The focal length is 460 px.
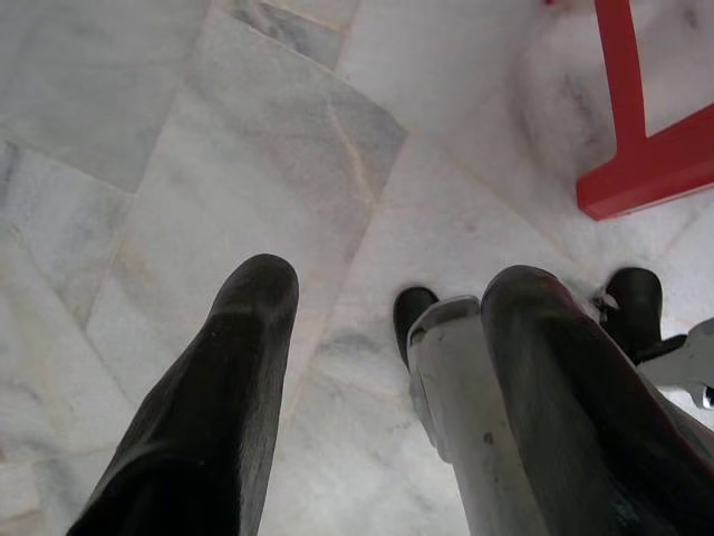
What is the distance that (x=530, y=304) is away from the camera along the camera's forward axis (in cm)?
8.3

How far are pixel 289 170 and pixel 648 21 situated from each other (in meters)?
0.517

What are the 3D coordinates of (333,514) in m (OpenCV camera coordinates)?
(-0.040, 0.366, 0.667)

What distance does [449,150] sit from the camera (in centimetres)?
62.1

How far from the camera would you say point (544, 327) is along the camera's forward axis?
2.99 inches

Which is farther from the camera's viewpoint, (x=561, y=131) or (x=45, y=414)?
(x=45, y=414)

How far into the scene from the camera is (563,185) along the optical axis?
0.612m

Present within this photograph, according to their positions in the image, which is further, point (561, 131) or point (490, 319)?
point (561, 131)

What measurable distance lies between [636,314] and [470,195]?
10.38 inches

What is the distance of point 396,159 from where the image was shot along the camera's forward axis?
0.627 meters

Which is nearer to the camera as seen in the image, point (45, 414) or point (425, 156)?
point (425, 156)

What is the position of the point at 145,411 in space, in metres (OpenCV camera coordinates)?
(-0.029, 0.020, 0.061)

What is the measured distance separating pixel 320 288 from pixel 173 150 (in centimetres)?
29.1

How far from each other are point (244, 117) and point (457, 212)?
32.6cm

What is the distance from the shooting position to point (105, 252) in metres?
0.674

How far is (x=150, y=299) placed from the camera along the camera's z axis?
2.207ft

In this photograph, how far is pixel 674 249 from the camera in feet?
1.991

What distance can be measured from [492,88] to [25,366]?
801 mm

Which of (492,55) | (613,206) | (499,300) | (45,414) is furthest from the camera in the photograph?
(45,414)

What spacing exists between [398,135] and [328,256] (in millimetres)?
192

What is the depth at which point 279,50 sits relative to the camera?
2.071 ft

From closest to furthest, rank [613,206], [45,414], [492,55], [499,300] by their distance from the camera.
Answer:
[499,300] < [613,206] < [492,55] < [45,414]

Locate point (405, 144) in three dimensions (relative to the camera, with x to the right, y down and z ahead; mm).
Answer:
(62, -166, 625)
